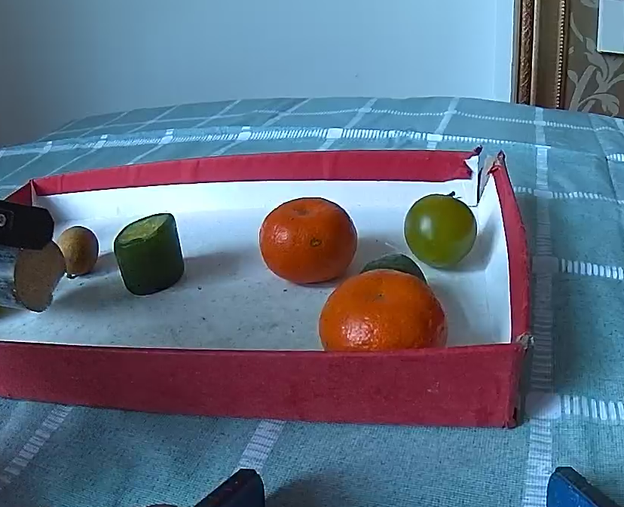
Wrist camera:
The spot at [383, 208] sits 33.0cm from the camera.
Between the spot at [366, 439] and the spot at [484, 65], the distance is 80.2cm.
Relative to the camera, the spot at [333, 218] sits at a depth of 25.7cm.
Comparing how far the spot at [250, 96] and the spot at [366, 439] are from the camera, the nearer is the spot at [366, 439].
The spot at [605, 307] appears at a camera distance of 22.7cm.
